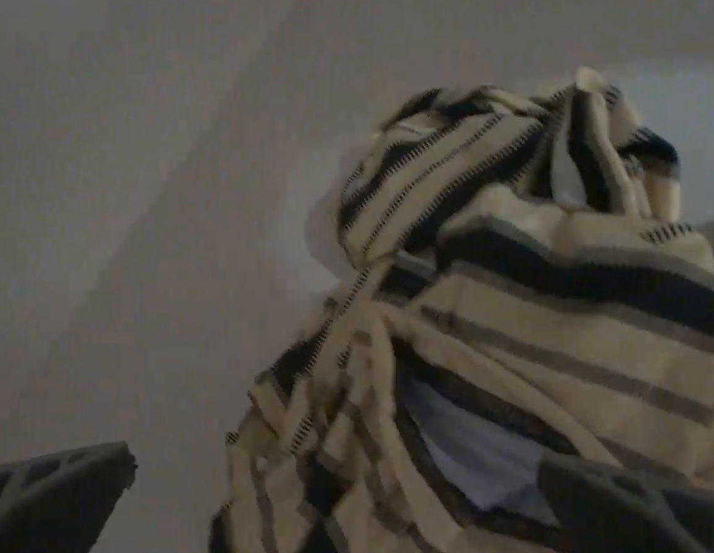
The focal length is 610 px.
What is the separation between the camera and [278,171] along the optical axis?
1.381 ft

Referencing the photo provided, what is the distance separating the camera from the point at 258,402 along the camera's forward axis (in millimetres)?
280

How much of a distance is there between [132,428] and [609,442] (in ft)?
0.898

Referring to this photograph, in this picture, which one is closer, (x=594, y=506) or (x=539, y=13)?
(x=594, y=506)

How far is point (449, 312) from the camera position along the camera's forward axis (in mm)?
199

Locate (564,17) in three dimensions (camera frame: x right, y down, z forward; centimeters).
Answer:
(12.2, -15.1, 34.6)

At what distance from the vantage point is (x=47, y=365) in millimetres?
442

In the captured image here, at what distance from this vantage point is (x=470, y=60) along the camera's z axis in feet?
1.218

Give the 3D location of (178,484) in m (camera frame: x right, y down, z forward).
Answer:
(-0.090, 0.106, 0.298)

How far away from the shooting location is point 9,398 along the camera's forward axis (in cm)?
43.1

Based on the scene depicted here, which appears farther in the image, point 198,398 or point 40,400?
point 40,400

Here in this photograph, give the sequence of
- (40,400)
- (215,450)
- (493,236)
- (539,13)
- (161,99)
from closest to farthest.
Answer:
(493,236) → (215,450) → (539,13) → (40,400) → (161,99)

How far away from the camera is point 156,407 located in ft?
1.123

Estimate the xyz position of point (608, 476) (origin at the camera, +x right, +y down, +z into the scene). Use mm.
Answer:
(40, 31, 93)

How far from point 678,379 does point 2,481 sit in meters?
0.158

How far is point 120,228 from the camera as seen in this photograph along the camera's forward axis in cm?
48.4

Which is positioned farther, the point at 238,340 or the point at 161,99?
the point at 161,99

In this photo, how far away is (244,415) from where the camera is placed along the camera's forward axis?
288 mm

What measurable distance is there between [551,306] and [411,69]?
268 mm

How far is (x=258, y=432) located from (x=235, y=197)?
21.1 cm

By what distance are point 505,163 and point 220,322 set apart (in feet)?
0.631

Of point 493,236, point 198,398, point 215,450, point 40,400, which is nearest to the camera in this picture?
point 493,236

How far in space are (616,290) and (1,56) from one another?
1.408 feet
